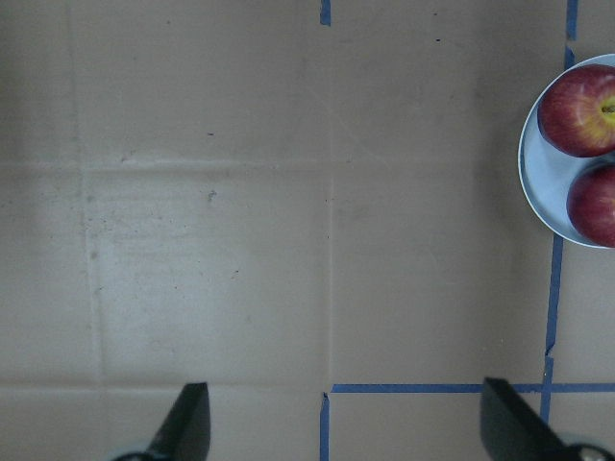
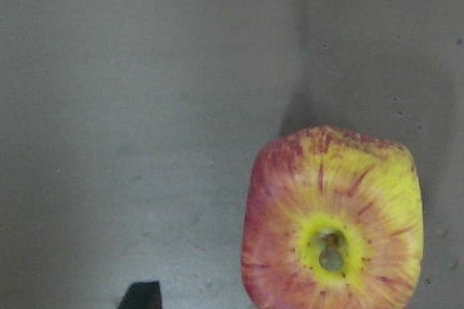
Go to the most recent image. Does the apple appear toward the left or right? right
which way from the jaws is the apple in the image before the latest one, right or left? right
